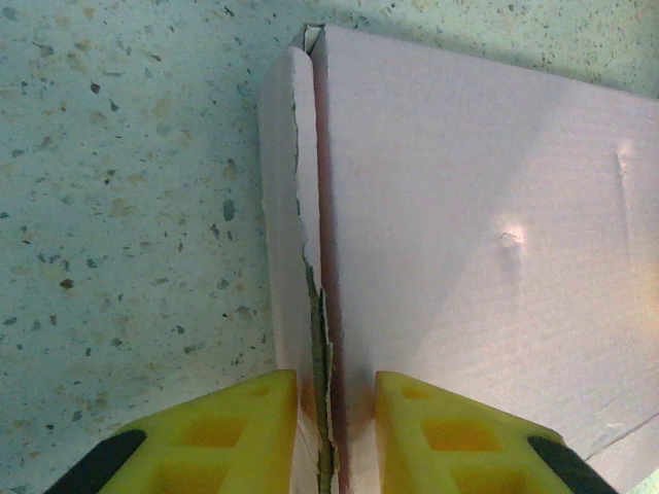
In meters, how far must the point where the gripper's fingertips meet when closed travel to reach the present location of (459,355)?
0.037

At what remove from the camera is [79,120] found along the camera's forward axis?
9.1cm

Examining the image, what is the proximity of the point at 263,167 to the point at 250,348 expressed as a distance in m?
0.050

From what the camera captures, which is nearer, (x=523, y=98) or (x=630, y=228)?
(x=523, y=98)

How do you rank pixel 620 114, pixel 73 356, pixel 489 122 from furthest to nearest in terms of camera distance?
pixel 620 114 → pixel 489 122 → pixel 73 356

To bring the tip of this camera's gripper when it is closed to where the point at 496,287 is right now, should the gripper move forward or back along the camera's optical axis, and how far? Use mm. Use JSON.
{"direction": "forward", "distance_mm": 22}

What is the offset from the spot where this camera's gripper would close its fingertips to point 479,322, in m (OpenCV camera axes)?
(0.040, -0.013, 0.018)

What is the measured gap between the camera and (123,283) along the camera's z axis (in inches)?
3.76

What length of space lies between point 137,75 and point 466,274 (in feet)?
0.322

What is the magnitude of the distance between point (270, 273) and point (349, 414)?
4.3 cm

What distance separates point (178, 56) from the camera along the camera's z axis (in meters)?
0.101

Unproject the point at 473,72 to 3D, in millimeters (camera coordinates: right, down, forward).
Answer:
(40, -49, 112)

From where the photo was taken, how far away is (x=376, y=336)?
0.302 ft

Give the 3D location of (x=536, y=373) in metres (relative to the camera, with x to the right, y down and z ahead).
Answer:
(0.066, 0.040, 0.126)

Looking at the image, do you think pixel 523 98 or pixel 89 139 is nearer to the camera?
pixel 89 139

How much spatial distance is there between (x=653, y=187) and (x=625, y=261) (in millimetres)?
39

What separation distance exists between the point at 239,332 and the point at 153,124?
5.8 centimetres

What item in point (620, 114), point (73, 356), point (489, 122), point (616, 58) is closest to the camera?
point (73, 356)

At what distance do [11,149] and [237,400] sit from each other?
0.072m

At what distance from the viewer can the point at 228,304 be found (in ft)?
0.355

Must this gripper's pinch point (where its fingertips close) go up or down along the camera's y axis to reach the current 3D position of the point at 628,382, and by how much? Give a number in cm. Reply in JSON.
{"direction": "down", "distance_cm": 1.9}

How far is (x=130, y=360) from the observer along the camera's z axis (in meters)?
0.097

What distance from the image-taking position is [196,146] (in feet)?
0.340

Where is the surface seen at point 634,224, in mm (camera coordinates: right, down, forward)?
(121, -9, 157)

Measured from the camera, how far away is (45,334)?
88 mm

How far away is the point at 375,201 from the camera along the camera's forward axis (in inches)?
3.68

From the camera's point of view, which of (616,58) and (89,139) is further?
(616,58)
